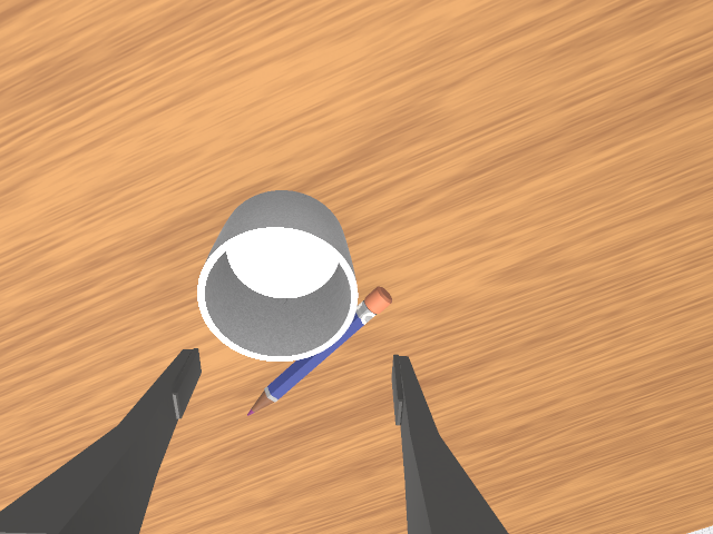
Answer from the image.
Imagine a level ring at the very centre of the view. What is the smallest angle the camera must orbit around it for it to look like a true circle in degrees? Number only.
29
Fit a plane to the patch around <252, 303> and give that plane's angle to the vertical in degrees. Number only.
4
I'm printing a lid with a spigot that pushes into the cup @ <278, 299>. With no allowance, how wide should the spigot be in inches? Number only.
2
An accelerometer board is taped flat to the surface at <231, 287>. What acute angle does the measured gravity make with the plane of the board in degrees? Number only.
4
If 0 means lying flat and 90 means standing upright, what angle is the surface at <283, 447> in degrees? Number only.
0
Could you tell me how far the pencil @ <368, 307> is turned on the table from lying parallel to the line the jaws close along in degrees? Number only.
47
